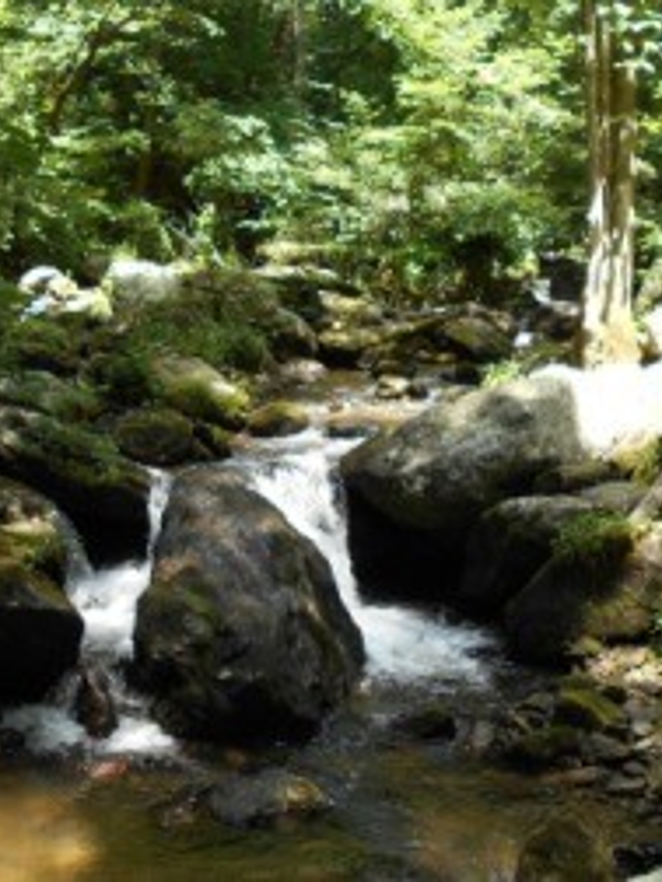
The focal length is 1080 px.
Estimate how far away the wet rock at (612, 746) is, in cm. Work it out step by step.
Opposite edges: (585, 748), (633, 748)
Physical span: about 30.9 cm
Span in pixels = 633 - 585 = 48 px
Depth = focal length * physical span / span in pixels = 1080 * 30.9 / 48 = 695.2 cm
